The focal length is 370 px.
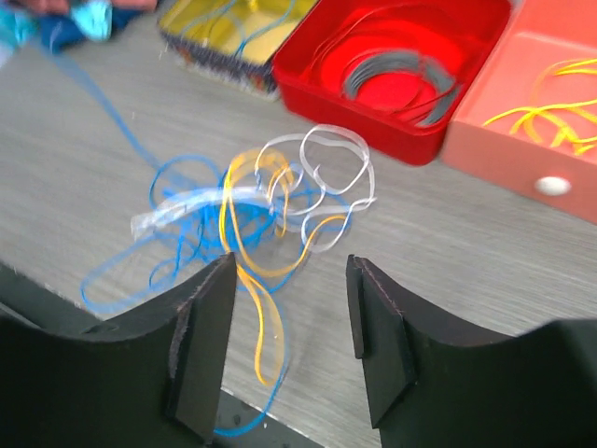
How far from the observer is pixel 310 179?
37.1cm

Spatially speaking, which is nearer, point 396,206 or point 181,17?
point 396,206

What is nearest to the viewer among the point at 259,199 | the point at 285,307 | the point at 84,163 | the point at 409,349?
the point at 409,349

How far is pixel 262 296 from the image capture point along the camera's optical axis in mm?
331

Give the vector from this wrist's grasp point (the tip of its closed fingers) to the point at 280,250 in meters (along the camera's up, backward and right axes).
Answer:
(-0.007, -0.196, -0.016)

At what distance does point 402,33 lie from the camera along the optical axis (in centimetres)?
42.7

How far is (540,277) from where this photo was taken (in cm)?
29.9

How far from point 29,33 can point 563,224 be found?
74.8cm

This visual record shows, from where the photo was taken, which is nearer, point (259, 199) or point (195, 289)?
point (195, 289)

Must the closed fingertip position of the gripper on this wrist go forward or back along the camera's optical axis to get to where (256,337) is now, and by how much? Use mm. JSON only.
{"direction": "forward", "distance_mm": 168}

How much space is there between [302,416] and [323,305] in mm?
89

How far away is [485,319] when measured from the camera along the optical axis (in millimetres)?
293

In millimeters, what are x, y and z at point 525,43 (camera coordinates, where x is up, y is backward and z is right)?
(196, -392, 245)

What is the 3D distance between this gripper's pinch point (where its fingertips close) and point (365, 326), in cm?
3.9

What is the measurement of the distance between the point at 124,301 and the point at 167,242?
2.71 inches

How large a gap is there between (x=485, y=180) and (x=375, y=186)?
0.10 m

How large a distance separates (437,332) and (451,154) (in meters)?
0.30

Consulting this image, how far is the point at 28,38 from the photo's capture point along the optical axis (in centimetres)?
55.1

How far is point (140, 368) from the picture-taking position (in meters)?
0.06

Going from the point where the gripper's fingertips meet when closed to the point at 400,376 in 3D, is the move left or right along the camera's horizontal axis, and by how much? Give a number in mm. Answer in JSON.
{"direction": "right", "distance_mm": 25}

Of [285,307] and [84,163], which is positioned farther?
[84,163]

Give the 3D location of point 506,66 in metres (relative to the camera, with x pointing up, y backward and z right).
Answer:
(0.167, -0.384, 0.220)

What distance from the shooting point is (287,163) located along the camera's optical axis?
38.4 centimetres

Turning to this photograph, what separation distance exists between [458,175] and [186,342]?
326mm

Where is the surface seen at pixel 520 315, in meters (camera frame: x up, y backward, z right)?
(-0.074, -0.290, 0.176)

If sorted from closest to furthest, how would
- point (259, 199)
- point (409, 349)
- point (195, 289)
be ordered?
point (409, 349)
point (195, 289)
point (259, 199)

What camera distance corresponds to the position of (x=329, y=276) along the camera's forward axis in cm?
32.8
